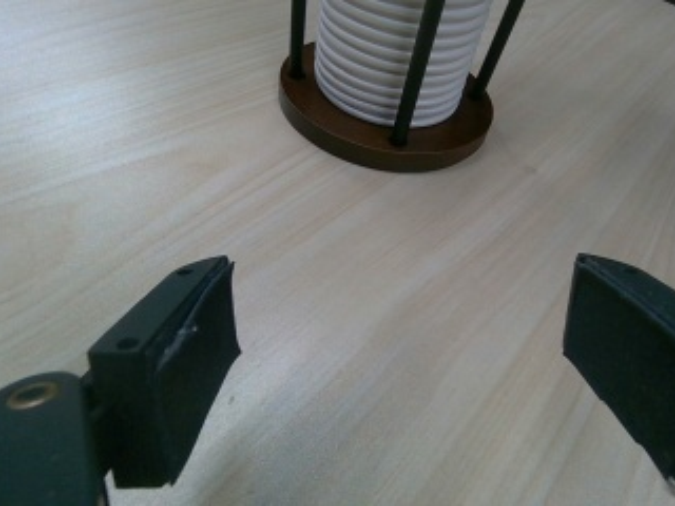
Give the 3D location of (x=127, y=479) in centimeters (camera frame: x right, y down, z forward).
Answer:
(-2.9, 3.2, 6.5)

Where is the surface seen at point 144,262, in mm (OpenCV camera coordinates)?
(-63, 3, 153)

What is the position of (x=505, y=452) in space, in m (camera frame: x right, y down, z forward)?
(0.049, 0.058, 0.130)

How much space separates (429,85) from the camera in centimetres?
19.1

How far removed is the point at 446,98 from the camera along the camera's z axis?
0.202 metres

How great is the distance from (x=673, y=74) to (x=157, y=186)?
37.2 cm

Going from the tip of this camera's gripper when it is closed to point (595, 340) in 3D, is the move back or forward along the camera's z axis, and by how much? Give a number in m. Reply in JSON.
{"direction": "back", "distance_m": 0.029}

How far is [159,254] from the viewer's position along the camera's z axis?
6.15 inches

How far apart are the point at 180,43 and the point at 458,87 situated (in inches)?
5.80

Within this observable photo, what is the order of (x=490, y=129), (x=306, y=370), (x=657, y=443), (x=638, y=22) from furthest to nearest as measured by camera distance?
(x=638, y=22)
(x=490, y=129)
(x=306, y=370)
(x=657, y=443)

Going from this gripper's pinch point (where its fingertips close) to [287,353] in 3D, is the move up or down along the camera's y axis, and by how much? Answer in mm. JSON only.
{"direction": "down", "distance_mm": 23}

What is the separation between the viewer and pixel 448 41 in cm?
17.8

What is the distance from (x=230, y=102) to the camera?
0.713 ft

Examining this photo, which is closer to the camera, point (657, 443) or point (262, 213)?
point (657, 443)

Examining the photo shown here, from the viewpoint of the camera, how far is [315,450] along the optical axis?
0.123 m

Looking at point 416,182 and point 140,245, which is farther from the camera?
point 416,182

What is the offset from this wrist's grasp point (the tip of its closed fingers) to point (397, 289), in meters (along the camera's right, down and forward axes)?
(0.007, 0.006, 0.049)

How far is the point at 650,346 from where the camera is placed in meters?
0.068

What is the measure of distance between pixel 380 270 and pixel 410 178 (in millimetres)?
56

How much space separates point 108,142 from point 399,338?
0.454 ft

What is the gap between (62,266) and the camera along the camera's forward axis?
14.7 cm

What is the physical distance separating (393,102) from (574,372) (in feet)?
0.416

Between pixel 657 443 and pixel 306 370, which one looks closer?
pixel 657 443

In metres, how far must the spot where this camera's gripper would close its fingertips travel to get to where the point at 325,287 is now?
0.049

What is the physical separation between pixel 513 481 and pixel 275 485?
6.6cm

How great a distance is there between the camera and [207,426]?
4.85 inches

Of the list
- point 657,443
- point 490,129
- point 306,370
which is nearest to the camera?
point 657,443
